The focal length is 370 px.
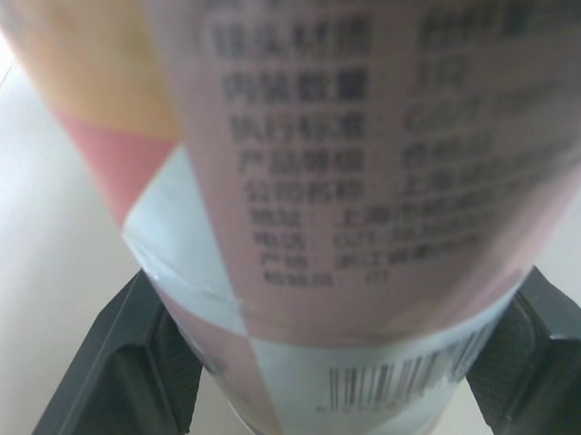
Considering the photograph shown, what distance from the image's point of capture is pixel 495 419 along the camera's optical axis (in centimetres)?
6.5

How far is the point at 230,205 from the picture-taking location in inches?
1.77

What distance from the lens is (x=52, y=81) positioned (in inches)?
1.79

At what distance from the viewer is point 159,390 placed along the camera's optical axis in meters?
0.062

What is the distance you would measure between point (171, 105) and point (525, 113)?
0.038m

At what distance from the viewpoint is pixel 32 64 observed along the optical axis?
0.152 ft

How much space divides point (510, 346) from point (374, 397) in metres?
0.025

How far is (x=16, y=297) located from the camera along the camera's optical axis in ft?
0.383

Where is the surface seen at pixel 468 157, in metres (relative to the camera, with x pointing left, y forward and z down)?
(-0.020, 0.041, -0.007)

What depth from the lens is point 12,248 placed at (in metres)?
0.129

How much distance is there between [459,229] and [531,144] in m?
0.012

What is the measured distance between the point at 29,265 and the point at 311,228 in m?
0.121

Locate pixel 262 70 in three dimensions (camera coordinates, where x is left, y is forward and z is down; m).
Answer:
(0.003, 0.036, -0.014)

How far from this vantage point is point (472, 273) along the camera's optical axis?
2.05 inches

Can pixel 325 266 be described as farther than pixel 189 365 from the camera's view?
No

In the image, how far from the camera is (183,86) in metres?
0.039

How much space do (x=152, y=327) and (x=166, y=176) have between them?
0.092ft

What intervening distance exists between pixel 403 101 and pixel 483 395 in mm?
59

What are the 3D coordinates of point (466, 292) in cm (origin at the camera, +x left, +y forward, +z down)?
(-2.5, 5.4, 1.1)

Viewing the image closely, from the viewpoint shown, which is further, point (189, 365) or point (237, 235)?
point (189, 365)
